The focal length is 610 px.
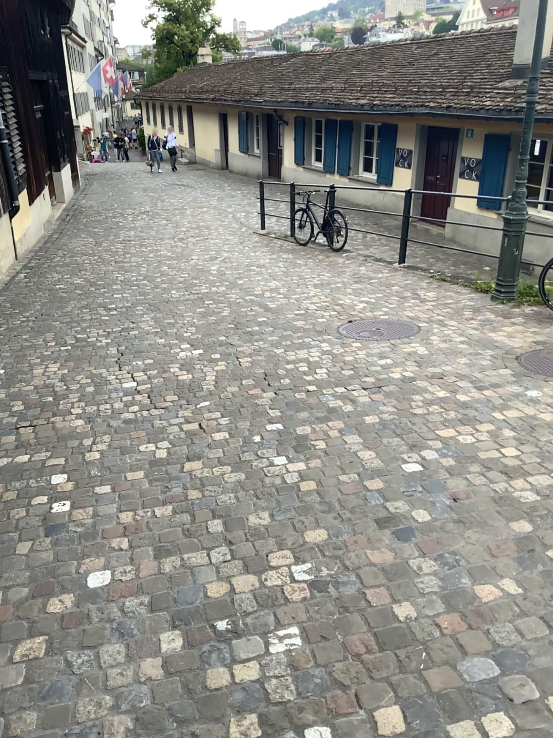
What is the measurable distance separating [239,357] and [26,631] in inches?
116

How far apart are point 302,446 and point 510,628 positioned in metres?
1.57

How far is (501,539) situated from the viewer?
242cm

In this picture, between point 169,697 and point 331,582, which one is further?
point 331,582

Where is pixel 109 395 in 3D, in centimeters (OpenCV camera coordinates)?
(-114, 23, 419)

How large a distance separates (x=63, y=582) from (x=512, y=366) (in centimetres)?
333

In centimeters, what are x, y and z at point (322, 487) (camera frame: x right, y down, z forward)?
(23, 60, 292)

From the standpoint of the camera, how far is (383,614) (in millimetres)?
2068

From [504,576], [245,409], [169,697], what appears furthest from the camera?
[245,409]

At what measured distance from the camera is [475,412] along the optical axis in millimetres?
3646

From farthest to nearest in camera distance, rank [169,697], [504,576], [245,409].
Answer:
[245,409]
[504,576]
[169,697]

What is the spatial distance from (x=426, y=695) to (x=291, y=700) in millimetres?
387

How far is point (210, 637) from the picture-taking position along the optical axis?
201 centimetres

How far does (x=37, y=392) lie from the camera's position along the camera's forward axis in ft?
14.0

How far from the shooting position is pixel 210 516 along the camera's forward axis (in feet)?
8.98

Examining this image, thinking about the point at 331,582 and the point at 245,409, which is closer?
the point at 331,582

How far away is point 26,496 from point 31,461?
0.38 metres

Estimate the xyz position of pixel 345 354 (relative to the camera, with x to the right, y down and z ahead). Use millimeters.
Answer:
(553, -50, 4809)

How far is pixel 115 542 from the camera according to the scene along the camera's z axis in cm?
257

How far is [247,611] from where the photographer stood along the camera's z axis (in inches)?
83.3

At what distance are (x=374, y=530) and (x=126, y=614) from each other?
1.03 metres

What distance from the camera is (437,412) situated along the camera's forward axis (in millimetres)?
3691
